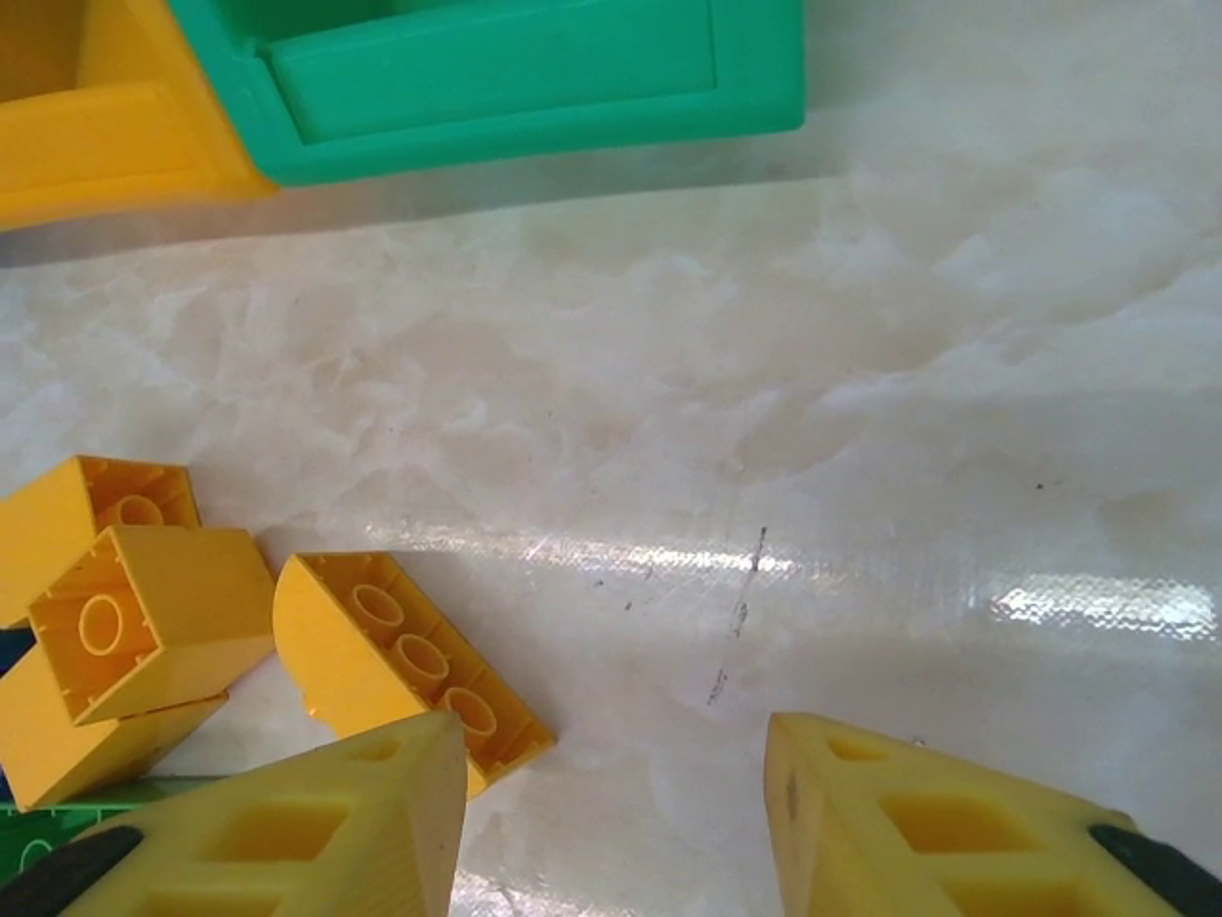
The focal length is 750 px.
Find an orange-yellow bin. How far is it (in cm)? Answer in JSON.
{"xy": [111, 119], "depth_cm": 17.2}
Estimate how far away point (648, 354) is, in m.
0.169
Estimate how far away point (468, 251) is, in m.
0.188
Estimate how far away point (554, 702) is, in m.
0.168
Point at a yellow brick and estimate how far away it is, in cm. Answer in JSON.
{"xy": [371, 654], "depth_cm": 15.1}
